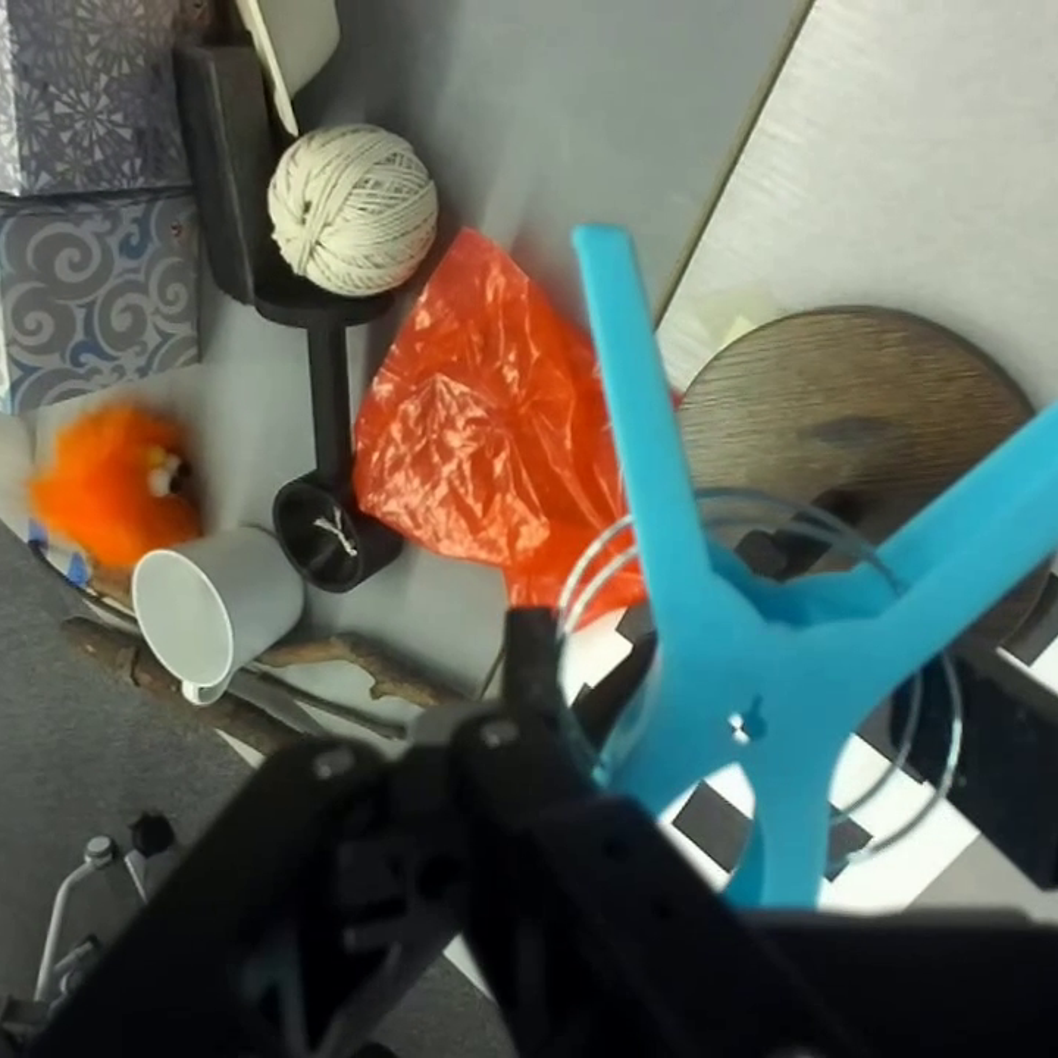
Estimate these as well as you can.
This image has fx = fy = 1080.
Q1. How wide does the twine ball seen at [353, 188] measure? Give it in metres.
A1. Roughly 0.082 m.

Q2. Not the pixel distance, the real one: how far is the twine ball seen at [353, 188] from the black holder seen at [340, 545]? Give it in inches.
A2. Roughly 8.2 in.

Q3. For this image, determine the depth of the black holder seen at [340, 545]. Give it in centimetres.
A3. Roughly 62.2 cm.

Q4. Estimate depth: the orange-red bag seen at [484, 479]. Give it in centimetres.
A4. Roughly 55.5 cm.

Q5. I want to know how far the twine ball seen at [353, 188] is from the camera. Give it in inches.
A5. Roughly 19.7 in.

